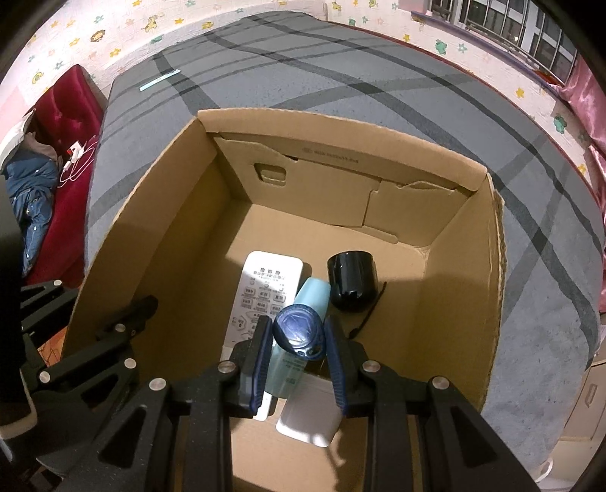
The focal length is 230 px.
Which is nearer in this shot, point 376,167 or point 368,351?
point 376,167

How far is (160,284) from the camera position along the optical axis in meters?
0.17

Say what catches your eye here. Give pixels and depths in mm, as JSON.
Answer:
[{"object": "cardboard box", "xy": [489, 288], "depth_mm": 86}]

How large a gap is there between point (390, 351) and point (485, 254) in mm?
112

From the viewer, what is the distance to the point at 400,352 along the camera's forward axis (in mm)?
171

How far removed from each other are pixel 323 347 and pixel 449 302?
3.53 inches

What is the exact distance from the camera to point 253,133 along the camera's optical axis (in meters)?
0.15

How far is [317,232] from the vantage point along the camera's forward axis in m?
0.22

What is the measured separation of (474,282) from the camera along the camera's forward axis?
10.3cm

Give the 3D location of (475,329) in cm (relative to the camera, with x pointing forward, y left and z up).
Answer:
(8.9, -8.8, -3.3)

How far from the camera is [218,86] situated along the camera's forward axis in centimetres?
41.2

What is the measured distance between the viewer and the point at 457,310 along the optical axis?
0.11m

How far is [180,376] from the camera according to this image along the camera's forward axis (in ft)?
0.56

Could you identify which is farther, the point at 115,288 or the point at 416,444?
the point at 115,288

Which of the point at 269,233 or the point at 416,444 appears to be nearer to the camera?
the point at 416,444

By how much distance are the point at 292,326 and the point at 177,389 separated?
6.7 centimetres

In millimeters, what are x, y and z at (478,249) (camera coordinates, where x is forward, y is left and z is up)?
(105, -103, 7)

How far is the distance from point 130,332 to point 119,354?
0.072ft
